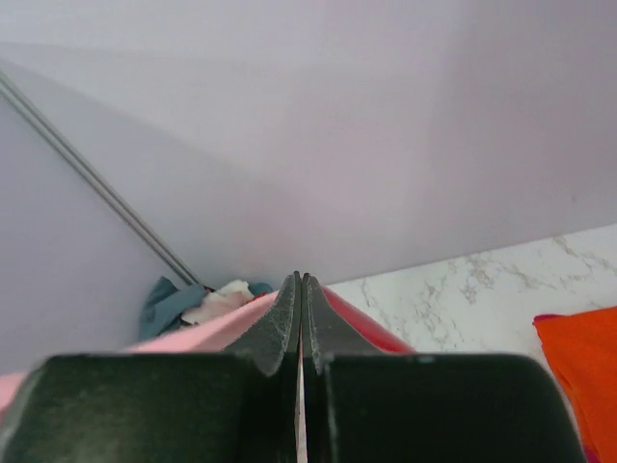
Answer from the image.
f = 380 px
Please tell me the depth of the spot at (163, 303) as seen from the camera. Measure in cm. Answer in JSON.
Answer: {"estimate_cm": 94.4}
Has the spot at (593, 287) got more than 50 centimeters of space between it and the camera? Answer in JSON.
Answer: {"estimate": true}
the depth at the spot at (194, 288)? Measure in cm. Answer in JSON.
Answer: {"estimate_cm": 94.4}
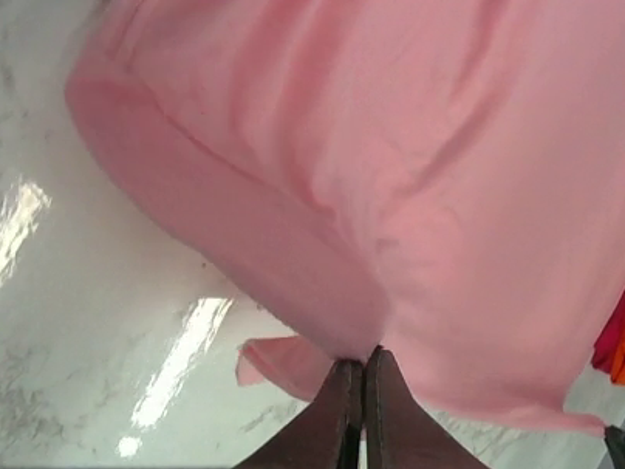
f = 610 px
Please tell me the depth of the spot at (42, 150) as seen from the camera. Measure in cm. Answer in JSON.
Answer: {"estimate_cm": 24.3}
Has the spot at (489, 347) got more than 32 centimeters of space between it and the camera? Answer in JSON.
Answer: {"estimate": true}
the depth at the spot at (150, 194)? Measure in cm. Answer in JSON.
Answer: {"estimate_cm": 26.2}
